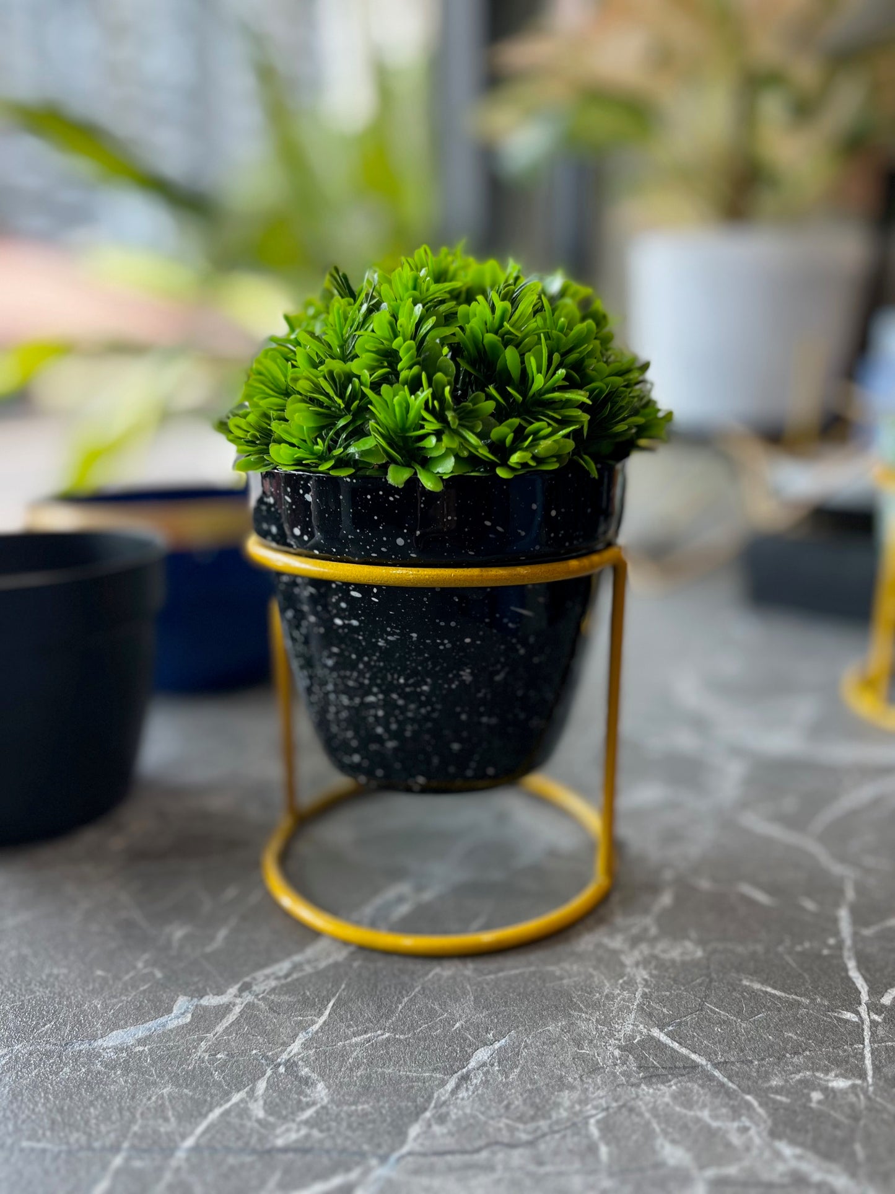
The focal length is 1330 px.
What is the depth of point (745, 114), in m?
0.791
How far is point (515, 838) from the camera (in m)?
0.481
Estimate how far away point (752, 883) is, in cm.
44.4
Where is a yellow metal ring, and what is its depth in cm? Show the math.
Position in the image: (428, 574)
Edge pixels: (246, 553), (618, 560)
Apparent size = √((618 − 246)² + (560 − 553)²) = 372 px
Physical size ≈ 10.4 cm
Distance = focal length × physical size ÷ apparent size = 1330 × 10.4 ÷ 372 = 37.2 cm
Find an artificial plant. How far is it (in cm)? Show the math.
Position in the image: (443, 378)
Edge pixels: (246, 386), (643, 368)
Apparent size = √((643 − 246)² + (386 − 368)²) = 397 px
Physical size ≈ 10.9 cm
Distance = focal length × physical size ÷ apparent size = 1330 × 10.9 ÷ 397 = 36.5 cm
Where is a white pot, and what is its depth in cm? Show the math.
Position in the image: (745, 320)
Edge pixels: (630, 342), (860, 298)
Apparent size = √((860 − 630)² + (342 − 298)²) = 234 px
Physical size ≈ 14.4 cm
Distance = focal length × physical size ÷ apparent size = 1330 × 14.4 ÷ 234 = 81.8 cm
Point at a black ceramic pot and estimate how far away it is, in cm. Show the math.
Position in the image: (437, 640)
Edge pixels: (340, 769), (566, 468)
Apparent size = √((566 − 340)² + (769 − 468)²) = 376 px
Physical size ≈ 10.9 cm
Distance = focal length × physical size ÷ apparent size = 1330 × 10.9 ÷ 376 = 38.6 cm
